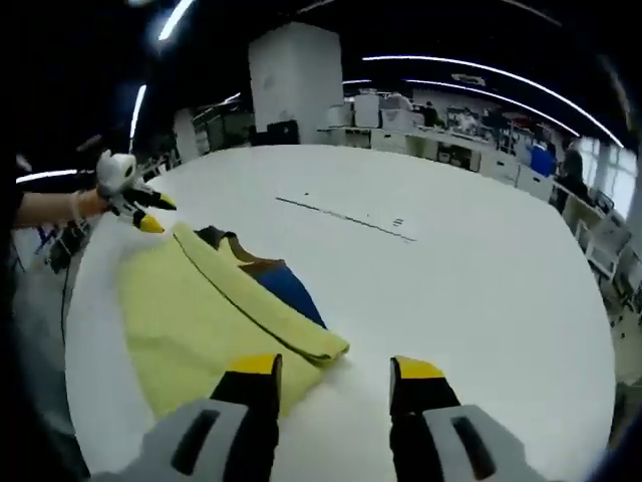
the point at (x=208, y=184) distance from lens ... 0.60 m
camera depth of the point at (x=443, y=246) ... 0.27 m
distance the point at (x=294, y=140) to the point at (x=327, y=343) ... 2.71 m
the point at (x=422, y=328) distance to camera ... 0.18 m
further back: the point at (x=420, y=93) or the point at (x=224, y=260) ... the point at (x=420, y=93)
